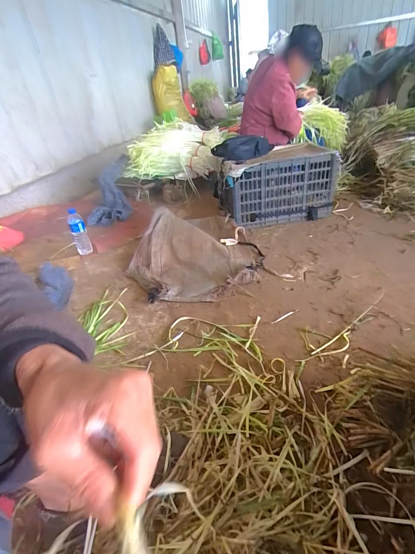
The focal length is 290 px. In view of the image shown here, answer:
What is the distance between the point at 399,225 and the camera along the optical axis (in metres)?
1.321

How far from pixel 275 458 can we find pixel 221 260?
2.472 ft

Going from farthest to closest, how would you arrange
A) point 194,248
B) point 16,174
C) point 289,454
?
point 16,174, point 194,248, point 289,454

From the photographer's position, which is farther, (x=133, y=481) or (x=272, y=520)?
(x=272, y=520)

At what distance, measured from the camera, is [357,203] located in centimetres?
158.4

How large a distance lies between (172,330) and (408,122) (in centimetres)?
194.7

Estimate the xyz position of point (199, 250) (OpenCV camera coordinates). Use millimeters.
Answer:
(-33, -110, 1201)

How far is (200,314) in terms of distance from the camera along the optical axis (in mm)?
934

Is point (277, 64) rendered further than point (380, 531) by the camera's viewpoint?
Yes

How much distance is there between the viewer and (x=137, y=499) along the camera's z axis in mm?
164

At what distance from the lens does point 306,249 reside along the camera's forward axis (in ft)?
3.896

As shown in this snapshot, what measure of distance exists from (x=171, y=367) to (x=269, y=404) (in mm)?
268

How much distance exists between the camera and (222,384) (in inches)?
27.65

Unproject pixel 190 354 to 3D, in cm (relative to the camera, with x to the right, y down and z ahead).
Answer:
(-4.6, 21.1, 79.9)

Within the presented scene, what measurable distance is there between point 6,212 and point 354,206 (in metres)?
2.072

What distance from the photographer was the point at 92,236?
1.569 m

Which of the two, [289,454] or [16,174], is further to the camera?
[16,174]

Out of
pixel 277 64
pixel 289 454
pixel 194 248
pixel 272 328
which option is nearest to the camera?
pixel 289 454

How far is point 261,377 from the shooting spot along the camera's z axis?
0.695 m

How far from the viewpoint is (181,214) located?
1730 millimetres

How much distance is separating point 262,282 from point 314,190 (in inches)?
26.30

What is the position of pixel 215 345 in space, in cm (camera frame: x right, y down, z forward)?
(2.3, 18.8, 80.8)

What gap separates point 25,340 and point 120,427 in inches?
4.41
